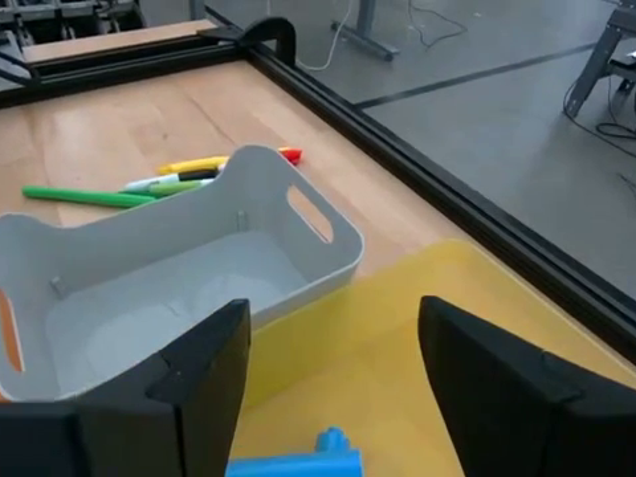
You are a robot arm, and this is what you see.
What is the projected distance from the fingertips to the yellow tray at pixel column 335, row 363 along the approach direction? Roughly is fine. 14 cm
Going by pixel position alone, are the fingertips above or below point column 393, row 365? Above
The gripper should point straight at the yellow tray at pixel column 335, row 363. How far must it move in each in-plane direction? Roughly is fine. Right by 2 cm, then down by 12 cm
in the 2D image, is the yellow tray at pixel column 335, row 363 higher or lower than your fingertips Lower
